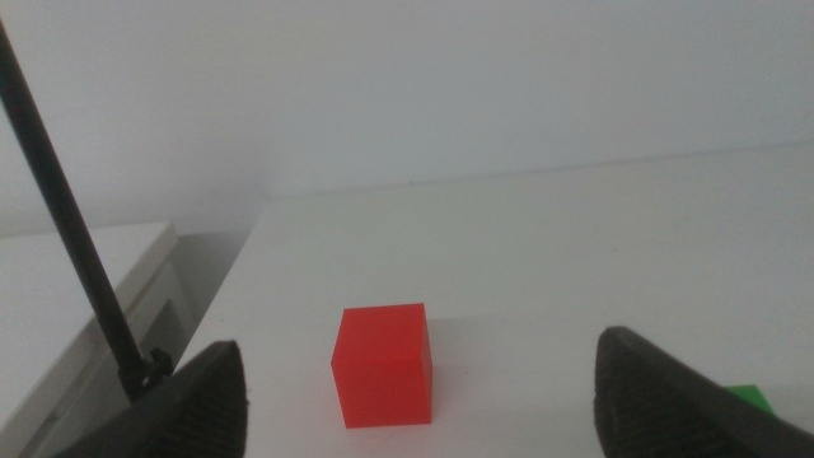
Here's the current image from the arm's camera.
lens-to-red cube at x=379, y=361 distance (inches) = 12.9
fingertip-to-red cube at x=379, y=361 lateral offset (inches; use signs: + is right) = -0.7
